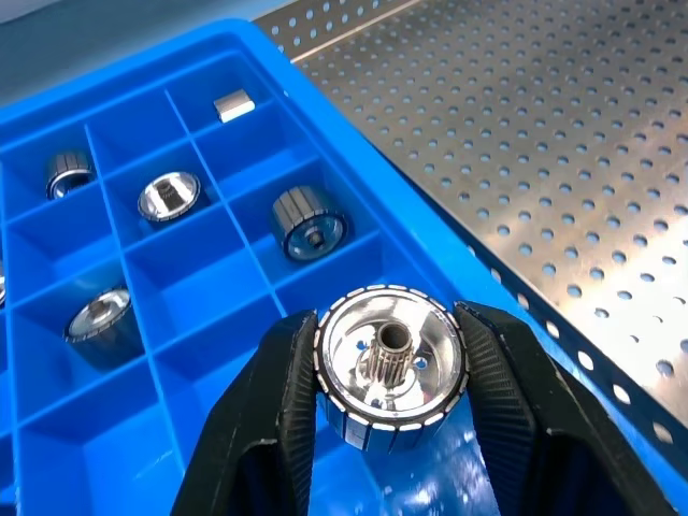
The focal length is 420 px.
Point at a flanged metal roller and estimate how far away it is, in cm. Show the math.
Location: (390, 360)
Endpoints: (374, 286), (409, 447)
Apparent span = √((409 - 374)² + (447 - 286)²) = 165 px
Physical span ≈ 3.8 cm
Distance from the camera = focal length × physical span / apparent span = 420 × 3.8 / 165 = 9.7 cm
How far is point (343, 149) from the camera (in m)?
0.174
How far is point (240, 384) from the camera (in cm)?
7.4
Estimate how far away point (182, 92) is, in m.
0.240
